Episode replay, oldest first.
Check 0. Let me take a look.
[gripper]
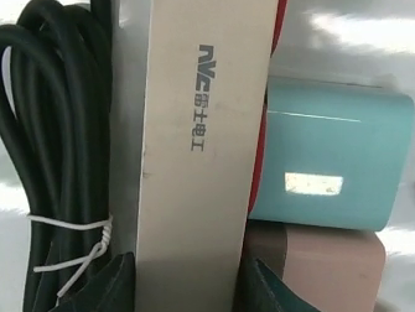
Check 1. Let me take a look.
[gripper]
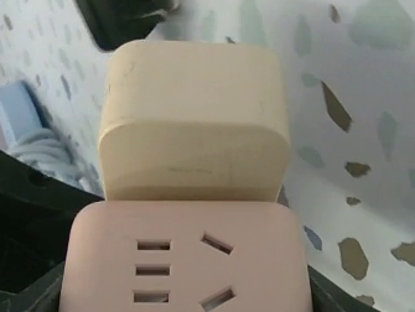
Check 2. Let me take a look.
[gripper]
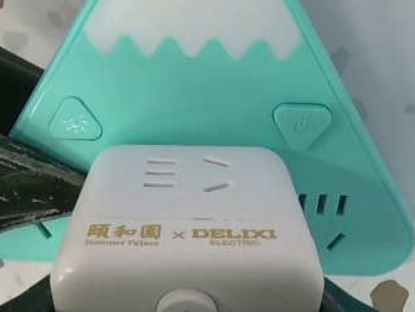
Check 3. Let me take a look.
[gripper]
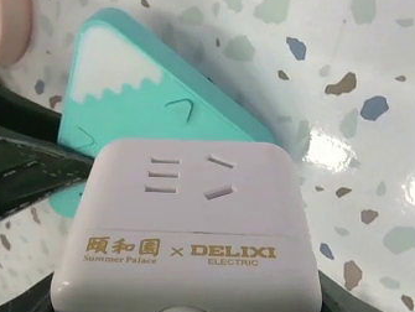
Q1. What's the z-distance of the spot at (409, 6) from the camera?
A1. 10.0 in

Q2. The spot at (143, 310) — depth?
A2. 3.7 in

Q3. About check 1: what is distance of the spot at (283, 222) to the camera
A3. 4.6 in

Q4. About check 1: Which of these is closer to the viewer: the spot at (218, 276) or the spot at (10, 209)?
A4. the spot at (218, 276)

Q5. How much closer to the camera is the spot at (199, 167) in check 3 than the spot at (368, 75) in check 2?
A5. 2.1 in

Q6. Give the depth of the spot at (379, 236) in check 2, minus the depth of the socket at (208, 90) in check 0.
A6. 1.4 in

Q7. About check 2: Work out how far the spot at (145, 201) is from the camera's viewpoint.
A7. 4.4 in

